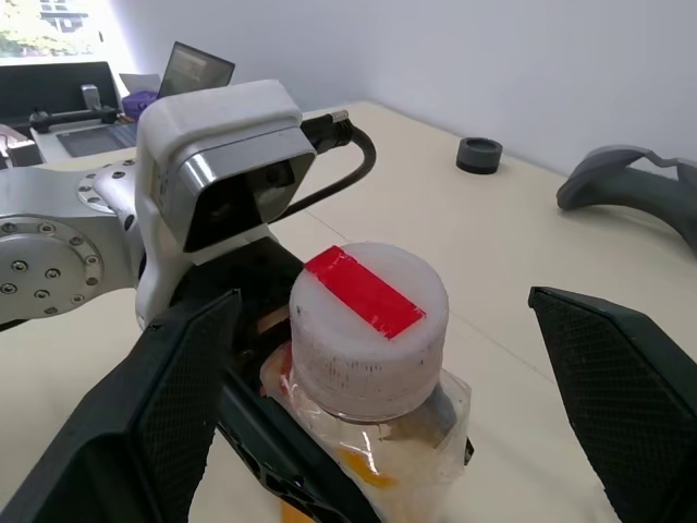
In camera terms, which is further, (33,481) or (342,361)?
(342,361)

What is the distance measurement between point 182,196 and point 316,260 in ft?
0.127

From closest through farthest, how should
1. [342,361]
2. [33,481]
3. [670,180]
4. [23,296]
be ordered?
[33,481] < [342,361] < [23,296] < [670,180]

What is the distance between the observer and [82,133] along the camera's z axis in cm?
92.7

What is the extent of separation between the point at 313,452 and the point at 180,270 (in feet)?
0.250

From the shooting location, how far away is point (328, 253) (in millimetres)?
118

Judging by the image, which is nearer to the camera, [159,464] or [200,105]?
[159,464]

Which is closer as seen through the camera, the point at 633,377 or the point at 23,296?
the point at 633,377

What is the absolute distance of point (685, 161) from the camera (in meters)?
0.480

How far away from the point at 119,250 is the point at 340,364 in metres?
0.144

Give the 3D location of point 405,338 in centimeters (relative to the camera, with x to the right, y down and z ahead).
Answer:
(1.4, 1.7, 9.4)

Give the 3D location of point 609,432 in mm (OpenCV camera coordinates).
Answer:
(47, 30, 74)

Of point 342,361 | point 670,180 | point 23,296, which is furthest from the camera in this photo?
point 670,180

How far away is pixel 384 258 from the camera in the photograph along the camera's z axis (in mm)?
114

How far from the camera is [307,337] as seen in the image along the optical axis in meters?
0.096

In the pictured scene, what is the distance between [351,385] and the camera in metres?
0.095

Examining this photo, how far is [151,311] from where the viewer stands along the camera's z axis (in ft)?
0.517

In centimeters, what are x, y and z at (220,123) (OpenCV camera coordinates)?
(-3.1, -3.6, 11.0)

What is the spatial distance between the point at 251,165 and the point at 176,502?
0.077 metres

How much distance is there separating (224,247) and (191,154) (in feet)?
0.165

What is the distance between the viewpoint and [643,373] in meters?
0.067

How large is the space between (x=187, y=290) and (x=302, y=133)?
6.6 cm

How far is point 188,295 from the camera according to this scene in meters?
0.144
